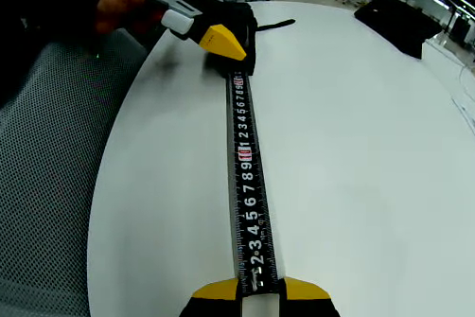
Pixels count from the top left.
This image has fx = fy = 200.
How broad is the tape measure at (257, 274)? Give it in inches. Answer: roughly 0.9 inches
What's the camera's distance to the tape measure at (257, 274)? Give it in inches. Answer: I'd say 4.2 inches.
